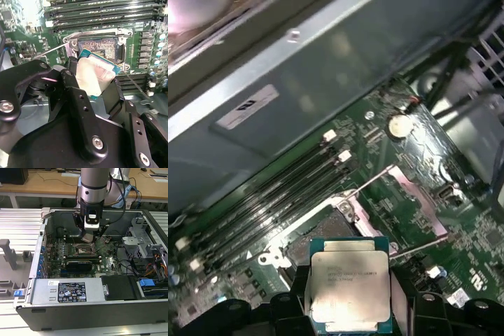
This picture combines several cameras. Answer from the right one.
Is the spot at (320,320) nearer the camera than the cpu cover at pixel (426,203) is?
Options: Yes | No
Yes
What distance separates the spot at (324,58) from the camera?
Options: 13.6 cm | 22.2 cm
13.6 cm
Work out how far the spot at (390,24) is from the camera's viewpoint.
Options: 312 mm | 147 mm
147 mm
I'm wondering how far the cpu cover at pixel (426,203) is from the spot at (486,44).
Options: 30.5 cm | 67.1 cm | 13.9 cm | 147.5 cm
13.9 cm
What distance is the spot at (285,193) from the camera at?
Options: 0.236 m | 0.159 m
0.236 m
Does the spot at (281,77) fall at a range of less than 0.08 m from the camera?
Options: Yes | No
No
